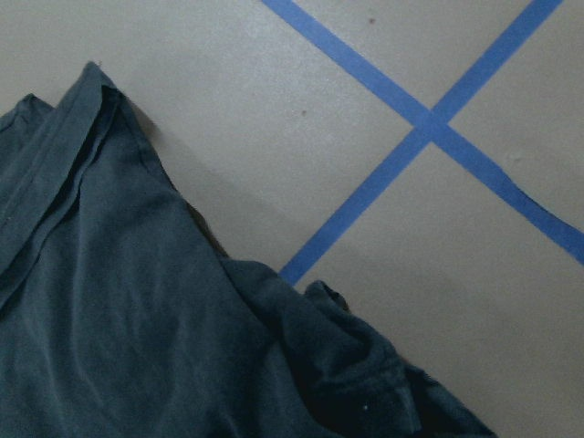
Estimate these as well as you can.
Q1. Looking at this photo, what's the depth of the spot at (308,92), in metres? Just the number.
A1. 0.214

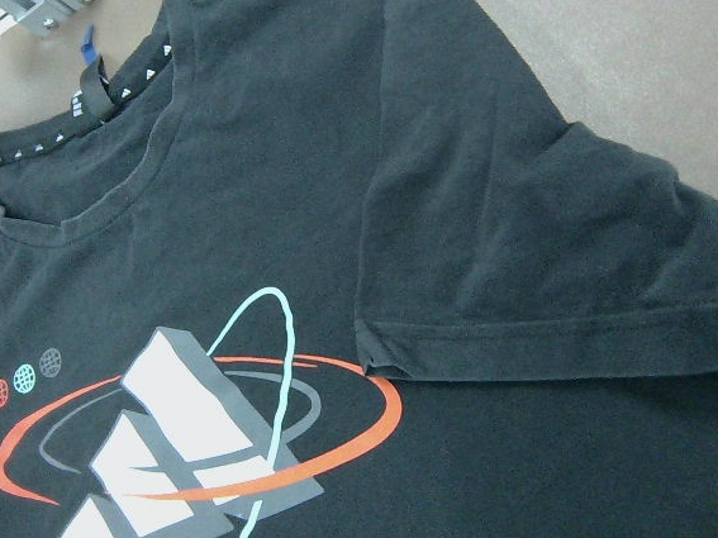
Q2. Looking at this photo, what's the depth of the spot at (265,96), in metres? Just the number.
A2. 0.325

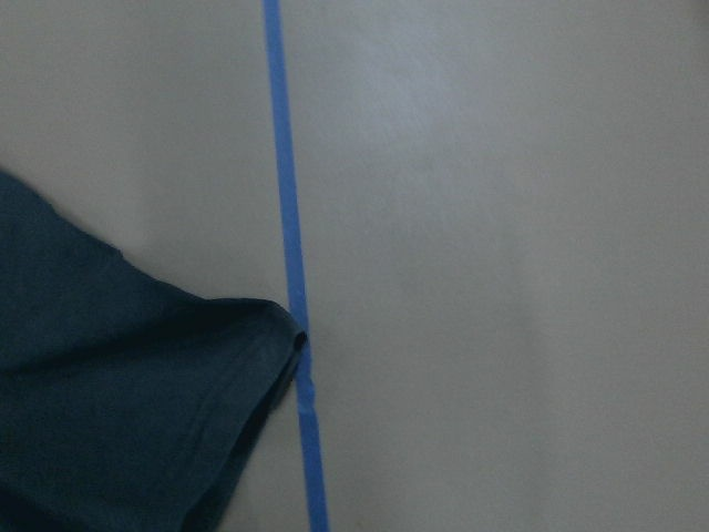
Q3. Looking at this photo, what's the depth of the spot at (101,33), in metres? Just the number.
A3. 0.313

